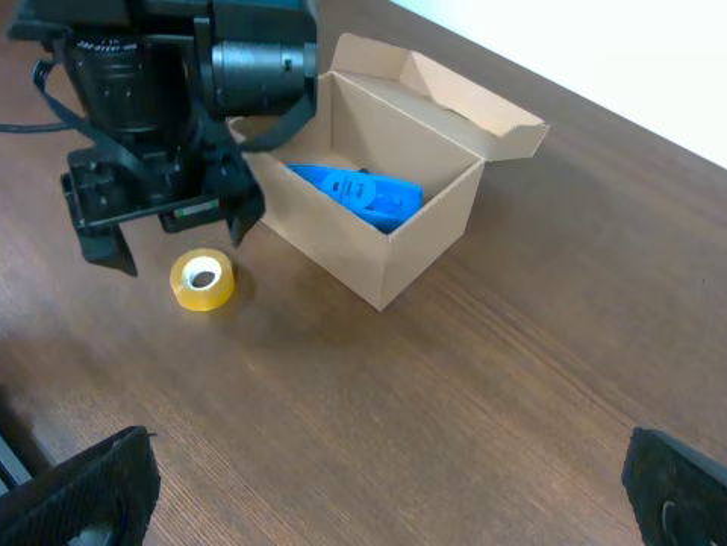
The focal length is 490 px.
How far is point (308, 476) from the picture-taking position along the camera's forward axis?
36.2 cm

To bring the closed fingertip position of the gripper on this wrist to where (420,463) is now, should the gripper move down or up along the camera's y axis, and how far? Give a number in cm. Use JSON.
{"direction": "down", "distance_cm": 11.0}

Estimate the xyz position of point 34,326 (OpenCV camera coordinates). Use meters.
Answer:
(-0.275, 0.045, 0.428)

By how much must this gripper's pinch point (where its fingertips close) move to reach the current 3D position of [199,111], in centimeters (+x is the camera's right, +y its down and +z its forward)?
(-10.7, -13.4, 21.4)

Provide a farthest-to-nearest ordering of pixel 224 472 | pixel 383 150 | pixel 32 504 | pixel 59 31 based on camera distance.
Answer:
pixel 383 150 → pixel 224 472 → pixel 59 31 → pixel 32 504

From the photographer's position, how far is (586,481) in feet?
1.199

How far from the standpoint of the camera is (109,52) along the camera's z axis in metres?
0.237

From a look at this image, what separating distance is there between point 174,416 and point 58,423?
3.28 inches

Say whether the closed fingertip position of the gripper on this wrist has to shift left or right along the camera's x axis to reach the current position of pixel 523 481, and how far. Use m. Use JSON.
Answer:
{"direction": "right", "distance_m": 0.115}

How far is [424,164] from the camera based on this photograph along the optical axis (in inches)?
19.16

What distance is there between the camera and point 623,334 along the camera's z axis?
0.446m

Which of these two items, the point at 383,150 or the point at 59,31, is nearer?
the point at 59,31

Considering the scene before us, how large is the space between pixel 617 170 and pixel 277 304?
1.457 feet

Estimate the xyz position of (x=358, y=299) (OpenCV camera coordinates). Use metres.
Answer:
(-0.004, 0.024, 0.458)

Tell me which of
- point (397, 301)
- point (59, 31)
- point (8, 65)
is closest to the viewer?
point (59, 31)

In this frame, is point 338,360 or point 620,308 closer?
point 338,360

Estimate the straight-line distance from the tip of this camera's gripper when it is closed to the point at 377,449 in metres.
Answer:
0.298

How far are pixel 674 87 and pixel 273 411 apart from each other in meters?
0.617

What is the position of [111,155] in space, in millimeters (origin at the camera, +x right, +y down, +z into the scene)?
(-144, -68, 291)

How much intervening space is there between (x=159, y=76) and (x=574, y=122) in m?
0.561

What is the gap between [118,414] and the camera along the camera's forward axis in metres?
0.385

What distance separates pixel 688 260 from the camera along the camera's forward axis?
1.660 ft

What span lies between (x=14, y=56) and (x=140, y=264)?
0.415 m

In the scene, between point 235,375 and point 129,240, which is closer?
point 235,375

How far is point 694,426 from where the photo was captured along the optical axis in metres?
0.394

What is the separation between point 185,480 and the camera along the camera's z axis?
35.8cm

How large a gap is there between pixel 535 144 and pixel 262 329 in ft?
1.078
